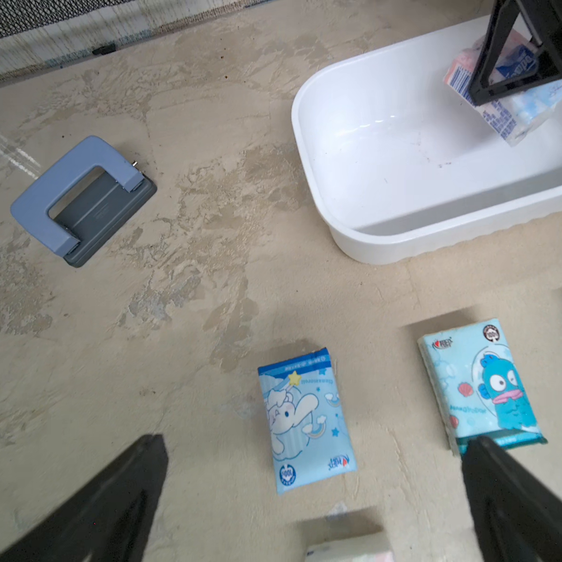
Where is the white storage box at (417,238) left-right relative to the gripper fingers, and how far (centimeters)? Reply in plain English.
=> Seen from the wrist camera, the white storage box at (417,238) is offset from the fingertips by 6.3 centimeters to the right.
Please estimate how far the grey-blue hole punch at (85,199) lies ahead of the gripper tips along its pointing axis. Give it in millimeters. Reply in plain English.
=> Measured along the approach axis, the fingertips are short of the grey-blue hole punch at (85,199) by 238 millimeters.
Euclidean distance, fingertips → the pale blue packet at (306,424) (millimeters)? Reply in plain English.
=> The separation between the fingertips and the pale blue packet at (306,424) measures 111 millimeters.
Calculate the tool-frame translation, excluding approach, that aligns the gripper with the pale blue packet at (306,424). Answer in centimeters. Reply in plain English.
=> Aligning the claw with the pale blue packet at (306,424) in gripper coordinates takes 0.7 centimeters to the left and 8.2 centimeters down.
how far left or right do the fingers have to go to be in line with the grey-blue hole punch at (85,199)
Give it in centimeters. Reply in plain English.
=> Seen from the wrist camera, the grey-blue hole punch at (85,199) is offset from the fingertips by 22.3 centimeters to the left.
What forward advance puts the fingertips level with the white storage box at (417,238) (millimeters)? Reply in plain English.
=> The approach depth from the fingertips to the white storage box at (417,238) is about 125 millimeters.
